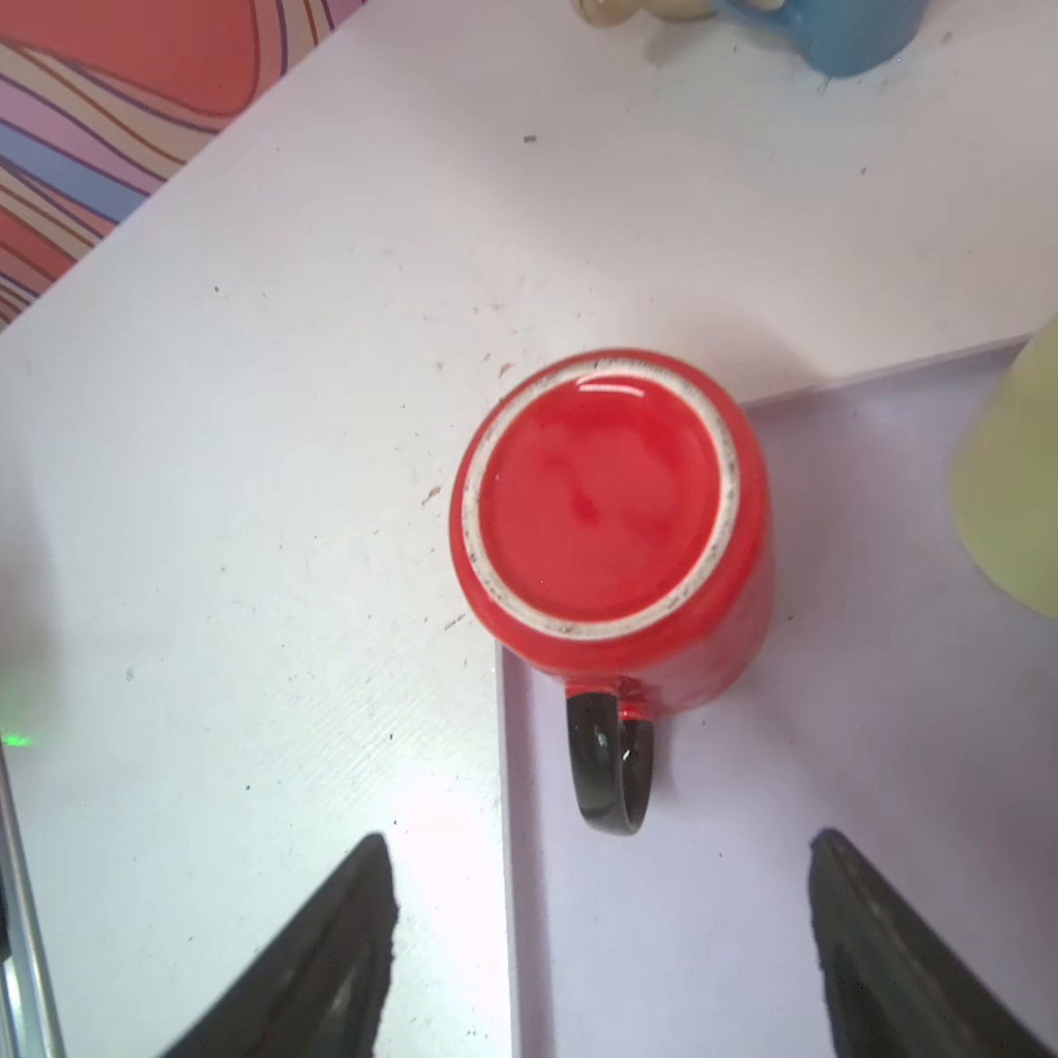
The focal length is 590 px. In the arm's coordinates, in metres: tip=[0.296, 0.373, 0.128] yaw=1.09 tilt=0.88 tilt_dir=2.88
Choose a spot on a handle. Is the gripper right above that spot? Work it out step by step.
Handle: at (609, 736)
Going straight down, the gripper lands at: (671, 822)
Error right in the image ≈ -0.005 m
Error up in the image ≈ 0.021 m
Image right, in the arm's axes = (cos(yaw), sin(yaw)) = (cos(1.09), sin(1.09)) = (0.462, 0.887)
Image up, in the arm's axes = (-sin(yaw), cos(yaw)) = (-0.887, 0.462)
Move = error right × image right + error up × image up = -0.005 × (0.462, 0.887) + 0.021 × (-0.887, 0.462) = (-0.021, 0.005) m
New position = tip + move = (0.296, 0.373) + (-0.021, 0.005) = (0.275, 0.378) m
Distance to move = √((-0.021)² + 0.005²) = 0.022 m
Lined up (within 0.02 m)? 0.022 ≥ 0.02, so no
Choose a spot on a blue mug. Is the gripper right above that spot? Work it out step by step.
Blue mug: at (845, 41)
Going straight down, the gripper lands at: (671, 822)
Error right in the image ≈ 0.097 m
Error up in the image ≈ 0.292 m
Image right, in the arm's axes = (cos(yaw), sin(yaw)) = (cos(1.09), sin(1.09)) = (0.462, 0.887)
Image up, in the arm's axes = (-sin(yaw), cos(yaw)) = (-0.887, 0.462)
Move = error right × image right + error up × image up = 0.097 × (0.462, 0.887) + 0.292 × (-0.887, 0.462) = (-0.214, 0.221) m
New position = tip + move = (0.296, 0.373) + (-0.214, 0.221) = (0.082, 0.594) m
Distance to move = √((-0.214)² + 0.221²) = 0.308 m
Lined up (within 0.02 m)? 0.308 ≥ 0.02, so no
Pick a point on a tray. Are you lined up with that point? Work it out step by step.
Tray: at (933, 721)
Going straight down, the gripper lands at: (671, 822)
Error right in the image ≈ 0.084 m
Error up in the image ≈ 0.027 m
Image right, in the arm's axes = (cos(yaw), sin(yaw)) = (cos(1.09), sin(1.09)) = (0.462, 0.887)
Image up, in the arm's axes = (-sin(yaw), cos(yaw)) = (-0.887, 0.462)
Move = error right × image right + error up × image up = 0.084 × (0.462, 0.887) + 0.027 × (-0.887, 0.462) = (0.015, 0.087) m
New position = tip + move = (0.296, 0.373) + (0.015, 0.087) = (0.311, 0.460) m
Distance to move = √(0.015² + 0.087²) = 0.088 m
Lined up (within 0.02 m)? 0.088 ≥ 0.02, so no
